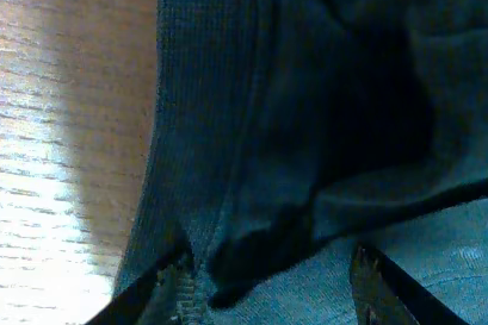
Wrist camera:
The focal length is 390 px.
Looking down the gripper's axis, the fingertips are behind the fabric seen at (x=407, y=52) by 1.1 cm.
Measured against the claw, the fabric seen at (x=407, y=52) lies right.
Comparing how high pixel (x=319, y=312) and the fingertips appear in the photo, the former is lower.
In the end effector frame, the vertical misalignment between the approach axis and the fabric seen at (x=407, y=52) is 5.1 cm up.
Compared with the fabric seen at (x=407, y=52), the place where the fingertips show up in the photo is lower.
